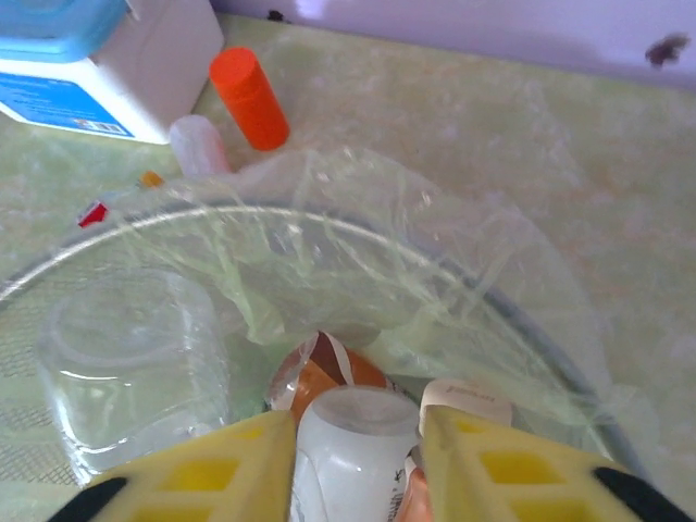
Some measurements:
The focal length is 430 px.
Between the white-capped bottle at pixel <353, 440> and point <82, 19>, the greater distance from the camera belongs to point <82, 19>.
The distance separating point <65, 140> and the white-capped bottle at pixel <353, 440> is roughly 24in.
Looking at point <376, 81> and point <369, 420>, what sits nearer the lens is point <369, 420>.
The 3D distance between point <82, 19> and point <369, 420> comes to 16in.
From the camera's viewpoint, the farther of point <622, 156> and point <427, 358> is point <622, 156>.
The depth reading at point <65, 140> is 23in.
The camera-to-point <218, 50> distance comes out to 22in.
